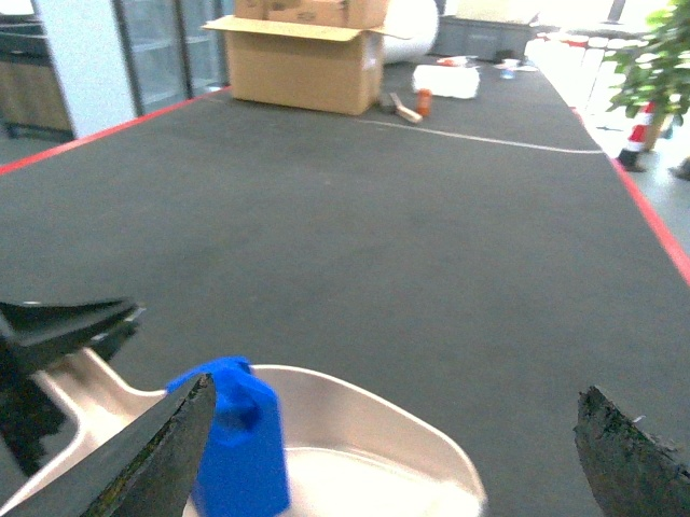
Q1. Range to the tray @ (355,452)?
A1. 26.8 cm

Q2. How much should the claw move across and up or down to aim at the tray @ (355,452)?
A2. left by 0.9 cm, down by 16.5 cm

